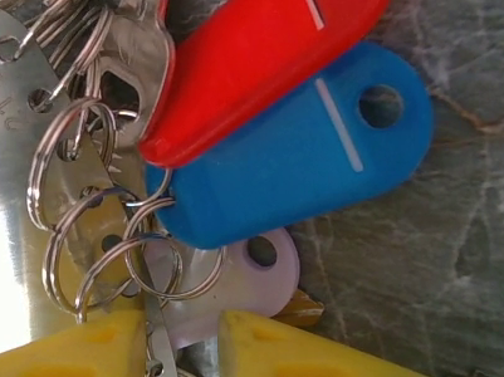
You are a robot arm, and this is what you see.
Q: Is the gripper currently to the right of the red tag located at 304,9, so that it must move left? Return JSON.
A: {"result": false}
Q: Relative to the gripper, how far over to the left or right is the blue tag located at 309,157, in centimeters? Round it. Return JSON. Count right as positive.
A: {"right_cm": 2}
